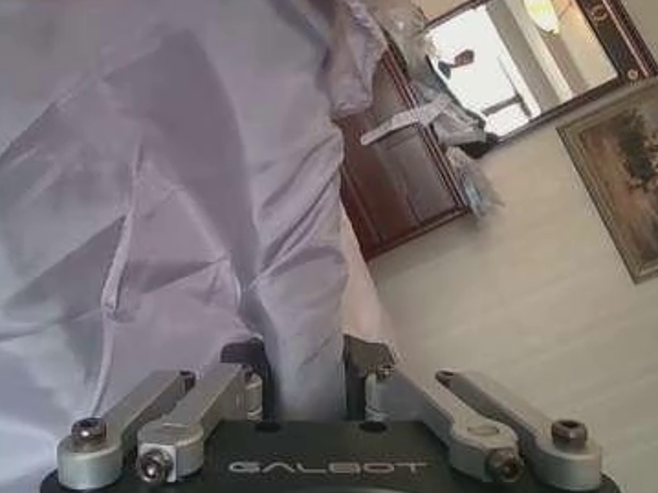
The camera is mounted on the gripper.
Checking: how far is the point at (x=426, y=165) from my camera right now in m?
3.16 m

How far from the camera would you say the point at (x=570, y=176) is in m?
3.51 m

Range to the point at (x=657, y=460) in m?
3.48 m

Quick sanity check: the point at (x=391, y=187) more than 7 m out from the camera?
no

